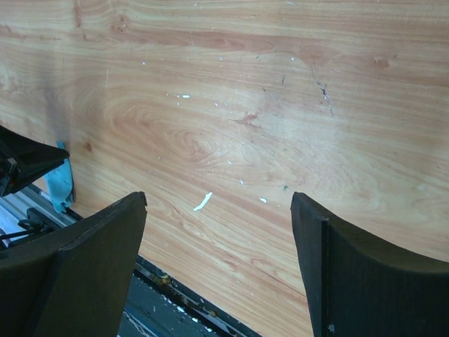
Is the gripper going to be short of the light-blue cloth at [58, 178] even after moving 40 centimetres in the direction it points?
no
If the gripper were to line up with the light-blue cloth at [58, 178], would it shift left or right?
Hmm, left.
